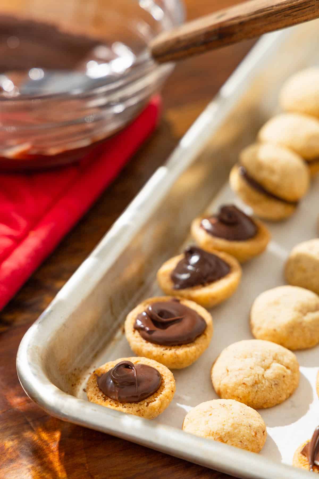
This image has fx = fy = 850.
Tell me how far into the scene the golden brown cookie seen at (173, 350) sits, measured from the camera. Write numbers in words. thirty-five centimetres
Report the depth difference of pixel (70, 201) with respect to the baked cookie bottom seen at (141, 406). Write numbers in words. nine centimetres
I'd like the distance from the camera to the chocolate swirl on cookie seen at (169, 323). Write numbers in words. thirty-five centimetres
Distance from the golden brown cookie seen at (173, 350) to the baked cookie bottom seen at (141, 406)? Write numbers in words. three centimetres
Please tell me the depth of pixel (32, 366) as seen from the camera. Write numbers in words. thirty-two centimetres
What's the range from the camera to pixel (209, 261)? Write numbers in words. thirty-eight centimetres
Checking: how far is the chocolate swirl on cookie seen at (169, 323) from pixel (209, 261)? Write numbers in words. four centimetres
What depth does the camera see pixel (272, 167) at? Write numbers in words. forty-two centimetres
